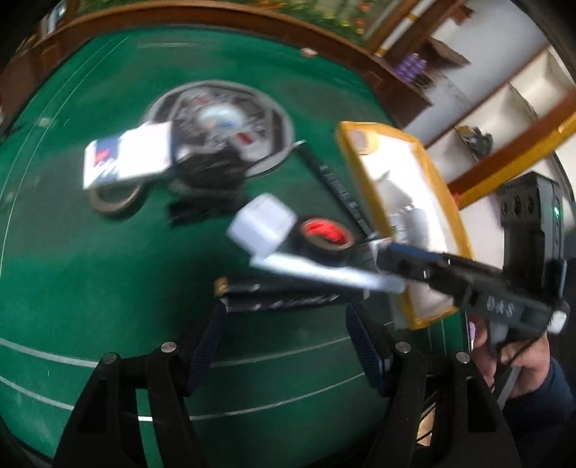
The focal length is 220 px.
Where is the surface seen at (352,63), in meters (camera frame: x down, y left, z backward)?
(-1.133, -0.418, -1.009)

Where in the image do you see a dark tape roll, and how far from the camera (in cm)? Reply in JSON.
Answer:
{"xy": [115, 198], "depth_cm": 15.6}

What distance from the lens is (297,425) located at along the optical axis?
15.2 cm

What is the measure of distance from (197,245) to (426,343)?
0.319 m

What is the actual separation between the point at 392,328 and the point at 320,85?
18.13 inches

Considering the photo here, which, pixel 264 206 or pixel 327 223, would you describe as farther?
pixel 327 223

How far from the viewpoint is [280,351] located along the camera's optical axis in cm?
17.4

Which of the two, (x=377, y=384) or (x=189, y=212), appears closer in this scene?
(x=377, y=384)

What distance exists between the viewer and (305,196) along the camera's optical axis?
243mm

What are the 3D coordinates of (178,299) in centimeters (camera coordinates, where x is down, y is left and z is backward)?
(4.4, 8.5, -15.6)

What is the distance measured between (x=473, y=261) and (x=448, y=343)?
218 mm

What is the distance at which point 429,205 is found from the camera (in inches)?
13.33

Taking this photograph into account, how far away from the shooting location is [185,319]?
15.3 cm

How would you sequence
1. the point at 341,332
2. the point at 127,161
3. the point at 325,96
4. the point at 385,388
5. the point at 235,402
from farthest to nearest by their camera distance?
the point at 325,96 > the point at 341,332 > the point at 235,402 > the point at 127,161 > the point at 385,388

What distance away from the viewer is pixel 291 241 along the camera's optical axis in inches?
7.56

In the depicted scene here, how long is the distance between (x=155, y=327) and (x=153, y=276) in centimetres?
4.1

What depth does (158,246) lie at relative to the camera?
163mm

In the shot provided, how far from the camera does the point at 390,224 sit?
229 millimetres
